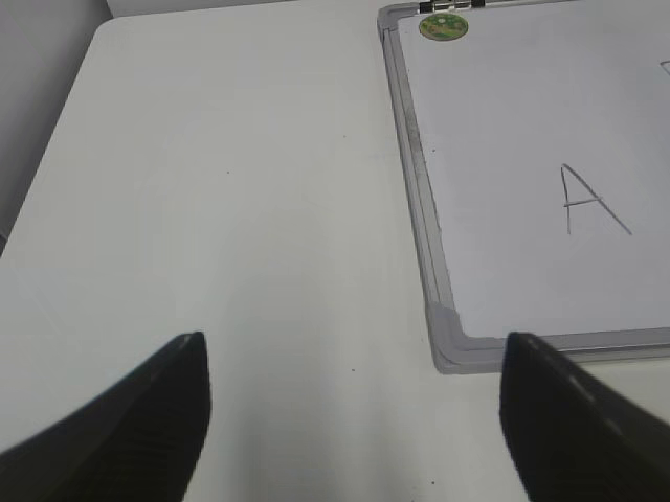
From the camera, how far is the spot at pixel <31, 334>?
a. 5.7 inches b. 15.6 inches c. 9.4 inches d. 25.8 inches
b
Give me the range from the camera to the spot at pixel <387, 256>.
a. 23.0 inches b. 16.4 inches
b
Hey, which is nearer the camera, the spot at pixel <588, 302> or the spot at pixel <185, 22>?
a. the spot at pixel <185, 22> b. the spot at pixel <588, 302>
b
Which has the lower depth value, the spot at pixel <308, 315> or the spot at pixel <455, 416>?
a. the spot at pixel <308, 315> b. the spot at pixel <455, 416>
b
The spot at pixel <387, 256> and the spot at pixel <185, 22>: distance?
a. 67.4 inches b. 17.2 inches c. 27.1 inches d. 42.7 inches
b
